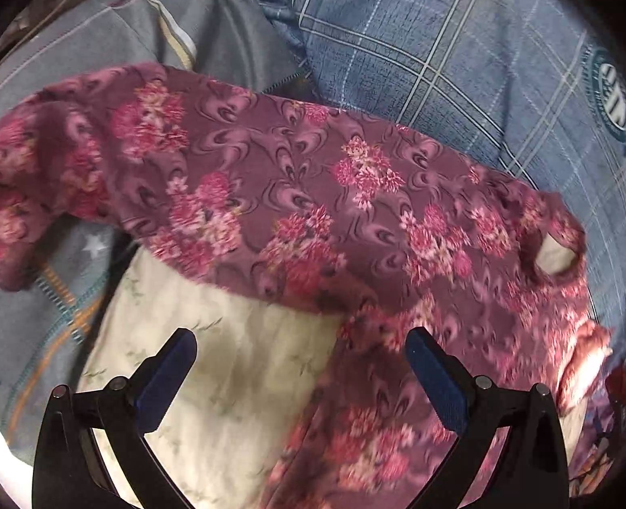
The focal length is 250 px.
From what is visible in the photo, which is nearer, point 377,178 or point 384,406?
point 384,406

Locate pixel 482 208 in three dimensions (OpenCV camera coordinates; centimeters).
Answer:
(14.2, -3.8, 17.0)

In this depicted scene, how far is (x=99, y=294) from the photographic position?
4.37 inches

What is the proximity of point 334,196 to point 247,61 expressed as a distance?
15.2 cm

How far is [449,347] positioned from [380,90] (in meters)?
0.22

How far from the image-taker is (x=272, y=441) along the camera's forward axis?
4.26 inches

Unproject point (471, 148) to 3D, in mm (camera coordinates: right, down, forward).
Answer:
(152, -101, 185)

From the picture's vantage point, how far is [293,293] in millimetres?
140

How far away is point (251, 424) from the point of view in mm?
110

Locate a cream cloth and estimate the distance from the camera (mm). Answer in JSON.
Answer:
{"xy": [216, 381], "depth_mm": 114}

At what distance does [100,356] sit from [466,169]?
297 millimetres

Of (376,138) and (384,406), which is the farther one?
(376,138)

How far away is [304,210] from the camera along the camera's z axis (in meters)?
0.15

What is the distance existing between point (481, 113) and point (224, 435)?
0.31m

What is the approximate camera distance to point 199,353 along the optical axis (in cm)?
11.7

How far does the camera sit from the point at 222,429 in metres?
0.10

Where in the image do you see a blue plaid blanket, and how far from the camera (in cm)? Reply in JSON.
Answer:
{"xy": [454, 75], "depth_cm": 15.0}

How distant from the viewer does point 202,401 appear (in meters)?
0.11

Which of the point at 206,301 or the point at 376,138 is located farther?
the point at 376,138
